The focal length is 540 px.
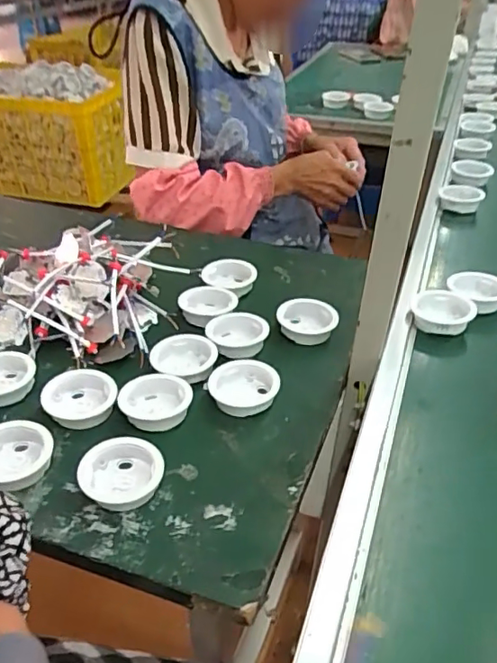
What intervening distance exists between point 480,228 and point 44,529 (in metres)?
0.880

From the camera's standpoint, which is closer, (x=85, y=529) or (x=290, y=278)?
(x=85, y=529)

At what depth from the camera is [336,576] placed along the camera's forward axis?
37.1 cm

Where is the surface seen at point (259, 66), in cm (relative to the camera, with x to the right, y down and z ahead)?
(2.0, -49.6, 118.5)

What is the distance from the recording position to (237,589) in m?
0.391

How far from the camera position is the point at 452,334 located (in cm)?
65.9

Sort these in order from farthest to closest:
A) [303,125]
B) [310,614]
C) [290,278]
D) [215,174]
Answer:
[303,125]
[215,174]
[290,278]
[310,614]

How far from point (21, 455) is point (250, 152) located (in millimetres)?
782

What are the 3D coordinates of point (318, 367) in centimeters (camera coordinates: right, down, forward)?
(8.2, 4.9, 64.7)

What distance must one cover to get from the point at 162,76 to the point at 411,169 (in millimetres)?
637

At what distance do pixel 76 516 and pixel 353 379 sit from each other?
341 mm

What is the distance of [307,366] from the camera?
2.135 ft

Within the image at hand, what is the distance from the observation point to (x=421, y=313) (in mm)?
676

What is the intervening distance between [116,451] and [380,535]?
0.820 ft

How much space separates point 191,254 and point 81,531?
0.523 metres

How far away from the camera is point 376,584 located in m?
0.369

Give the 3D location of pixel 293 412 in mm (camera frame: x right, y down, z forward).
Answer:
(47, 91, 578)

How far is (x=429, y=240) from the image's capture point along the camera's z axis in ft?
3.256

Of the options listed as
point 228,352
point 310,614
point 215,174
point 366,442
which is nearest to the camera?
point 310,614

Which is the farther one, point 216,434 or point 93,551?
point 216,434

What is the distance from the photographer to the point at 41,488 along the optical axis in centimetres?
47.8

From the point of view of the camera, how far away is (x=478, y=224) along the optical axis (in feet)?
3.324

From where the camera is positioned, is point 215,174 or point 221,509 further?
point 215,174
